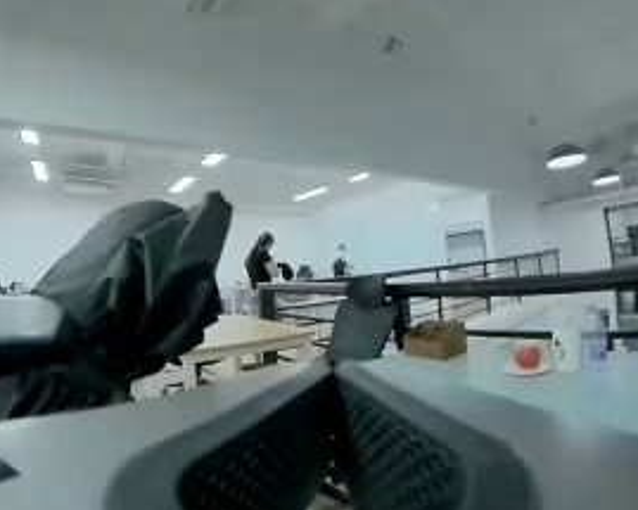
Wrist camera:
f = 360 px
(1) What's farther from the viewpoint: the umbrella near column 112, row 278 or pixel column 608, row 24?
Solution: Pixel column 608, row 24.
(2) What's the camera depth reading for pixel column 416, row 98 in m?
Solution: 4.07 metres.
(3) Depth-wise, which is further back, pixel column 461, row 62 or pixel column 482, row 5?
Solution: Pixel column 461, row 62.
(4) How much more distant than pixel column 437, row 357 is pixel column 269, row 36 in m?
Solution: 1.76 metres.
(5) Is pixel column 487, row 91 less than 7.4 metres out from the lens? Reply YES or NO.
Solution: YES.
